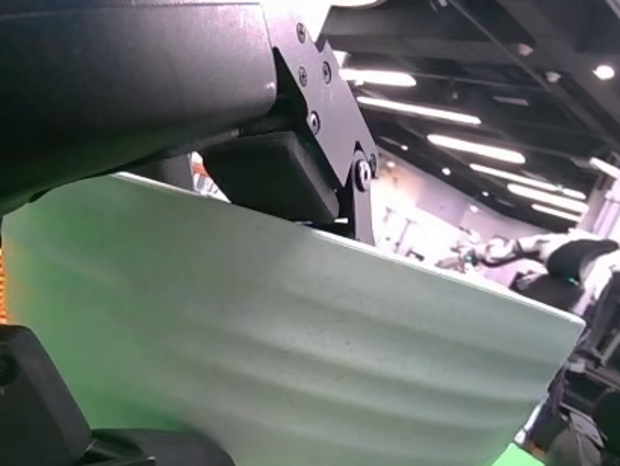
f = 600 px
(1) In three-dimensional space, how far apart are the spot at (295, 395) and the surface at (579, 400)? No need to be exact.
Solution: 3.47 m
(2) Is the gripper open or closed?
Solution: It looks open, with its black parts apart on either side of the pale object.
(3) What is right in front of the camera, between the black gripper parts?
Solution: A pale, greenish-white panel-like object
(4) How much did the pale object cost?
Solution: Can't tell from the photo
